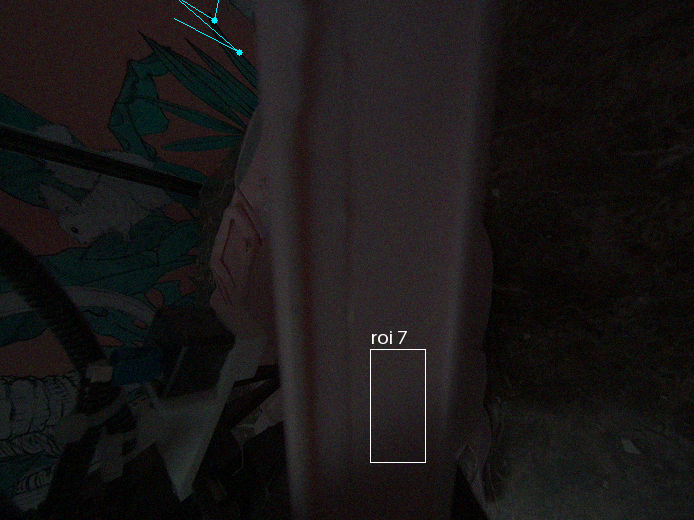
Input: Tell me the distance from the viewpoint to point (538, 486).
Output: Point (538, 486) sits 0.165 meters from the camera.
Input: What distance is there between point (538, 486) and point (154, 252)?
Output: The actual distance between point (538, 486) and point (154, 252) is close to 0.864 meters.
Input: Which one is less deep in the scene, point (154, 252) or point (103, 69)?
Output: Comparing how far point (154, 252) and point (103, 69) are from the camera, the nearer is point (103, 69).
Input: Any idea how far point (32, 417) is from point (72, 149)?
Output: Straight-line distance, point (32, 417) to point (72, 149): 0.521 meters.
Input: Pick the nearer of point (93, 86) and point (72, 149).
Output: For point (93, 86) versus point (72, 149), closer to the camera is point (93, 86).
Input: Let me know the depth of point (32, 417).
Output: The distance between the lens and point (32, 417) is 0.578 meters.
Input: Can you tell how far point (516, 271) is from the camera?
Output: The camera is separated from point (516, 271) by 0.191 meters.
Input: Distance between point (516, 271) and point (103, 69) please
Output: Point (516, 271) and point (103, 69) are 0.703 meters apart.
